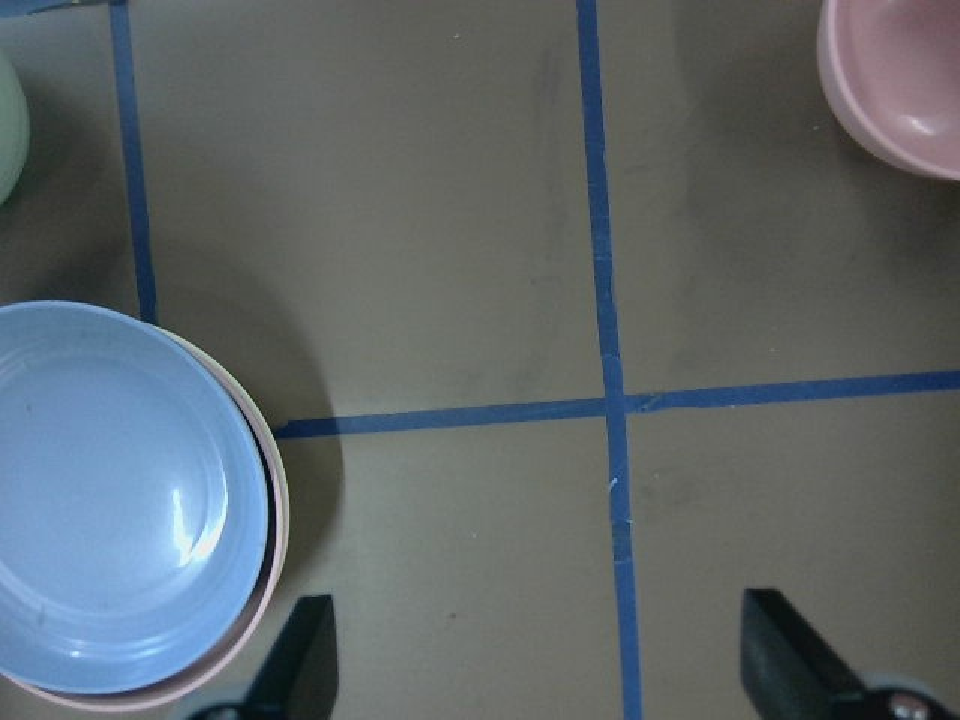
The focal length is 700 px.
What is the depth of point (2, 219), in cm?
37.3
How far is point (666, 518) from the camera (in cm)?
36.5
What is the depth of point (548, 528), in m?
0.370
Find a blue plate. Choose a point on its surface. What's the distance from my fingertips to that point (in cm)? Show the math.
Where the fingertips would meet: pixel (534, 613), depth ≈ 16.0 cm
Blue plate: pixel (135, 518), depth ≈ 37.3 cm
Forward = object depth - fingertip depth = 37.3 - 16.0 = 21.3 cm
Right of the fingertips ≈ -19.8 cm
Down from the fingertips ≈ 2.6 cm
Total distance = sqrt(forward^2 + right^2 + down^2) = sqrt(21.3^2 + (-19.8)^2 + 2.6^2) = 29.2 cm
